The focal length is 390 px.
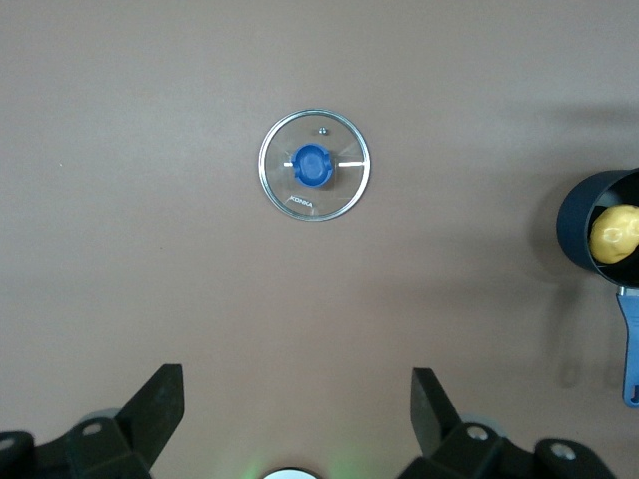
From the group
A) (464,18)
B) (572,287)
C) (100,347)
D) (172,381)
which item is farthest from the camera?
(100,347)

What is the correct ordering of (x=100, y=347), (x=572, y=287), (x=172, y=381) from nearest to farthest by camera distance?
1. (x=172, y=381)
2. (x=572, y=287)
3. (x=100, y=347)

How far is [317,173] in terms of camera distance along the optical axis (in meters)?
0.56

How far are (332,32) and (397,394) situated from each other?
1.948 ft

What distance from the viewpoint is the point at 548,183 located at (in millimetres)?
599

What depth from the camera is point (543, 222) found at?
608 mm

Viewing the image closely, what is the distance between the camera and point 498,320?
0.64m

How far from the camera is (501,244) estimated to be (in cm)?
61.6

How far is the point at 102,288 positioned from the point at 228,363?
0.25m

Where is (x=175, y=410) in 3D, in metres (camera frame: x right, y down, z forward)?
(-0.054, 0.064, 0.143)

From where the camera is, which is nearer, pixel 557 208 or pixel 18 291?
pixel 557 208

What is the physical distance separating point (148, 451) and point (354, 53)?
1.920ft

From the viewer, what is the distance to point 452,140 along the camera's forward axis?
1.953 feet

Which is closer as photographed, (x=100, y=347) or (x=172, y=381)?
(x=172, y=381)

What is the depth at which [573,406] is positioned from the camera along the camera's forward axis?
653 mm

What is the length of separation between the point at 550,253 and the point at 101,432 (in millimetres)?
669

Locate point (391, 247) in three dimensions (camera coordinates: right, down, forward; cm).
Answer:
(11.6, 1.3, 62.4)

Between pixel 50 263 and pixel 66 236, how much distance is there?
0.186 ft

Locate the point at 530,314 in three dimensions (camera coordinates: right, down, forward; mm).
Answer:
(348, 124, 632)

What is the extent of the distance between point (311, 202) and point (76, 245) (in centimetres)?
39.9

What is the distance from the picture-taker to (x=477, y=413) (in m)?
0.66

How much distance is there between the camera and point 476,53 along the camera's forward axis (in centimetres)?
57.5
